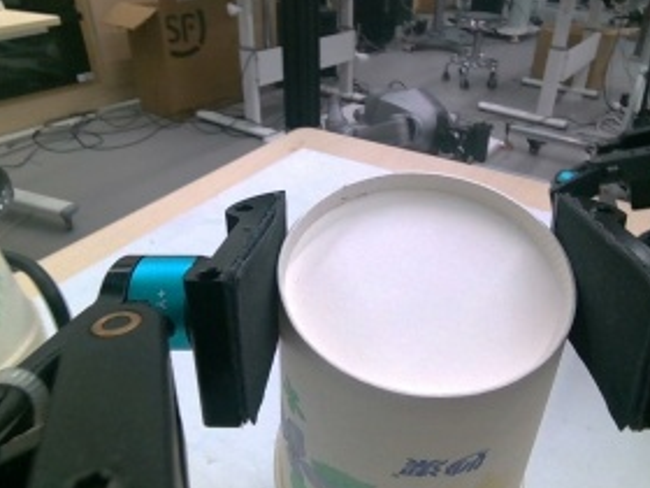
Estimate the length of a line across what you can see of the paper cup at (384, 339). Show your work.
True size: about 4.3 cm
Edge pixels: (281, 338), (561, 341)
Apparent size = sqrt((561 - 281)^2 + (341 - 338)^2) = 280 px
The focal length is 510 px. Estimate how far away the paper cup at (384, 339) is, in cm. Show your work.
Depth = focal length * true size / apparent size = 510 * 4.3 / 280 = 7.8 cm
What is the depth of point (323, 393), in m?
0.073
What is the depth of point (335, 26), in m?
2.757
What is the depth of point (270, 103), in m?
2.744
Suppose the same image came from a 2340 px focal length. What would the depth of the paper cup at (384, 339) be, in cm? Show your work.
Depth = focal length * true size / apparent size = 2340 * 4.3 / 280 = 35.9 cm
